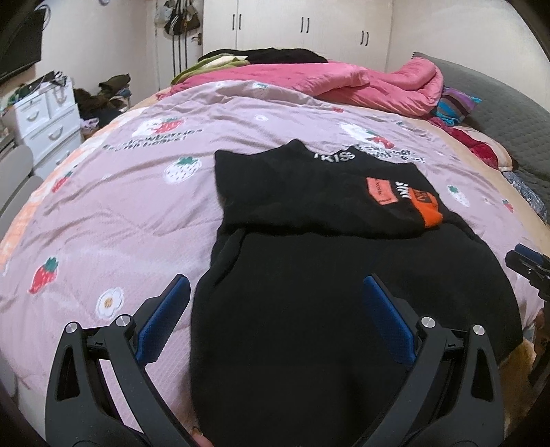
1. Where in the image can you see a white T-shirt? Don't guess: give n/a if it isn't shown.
n/a
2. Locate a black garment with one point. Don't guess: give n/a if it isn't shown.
[343, 309]
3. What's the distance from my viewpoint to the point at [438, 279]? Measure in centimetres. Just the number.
17.7
